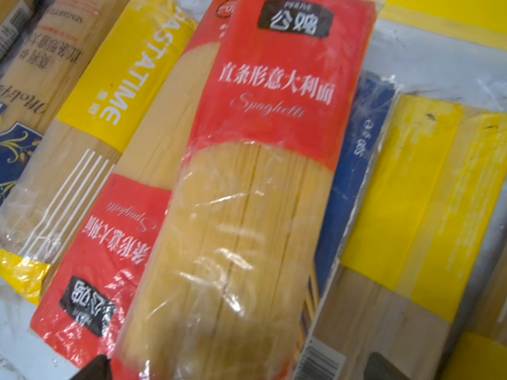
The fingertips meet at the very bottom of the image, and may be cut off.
**how far the dark blue packet at (362, 159) from gripper fingers
No need to be exact. Spell it out.**
Thirteen centimetres

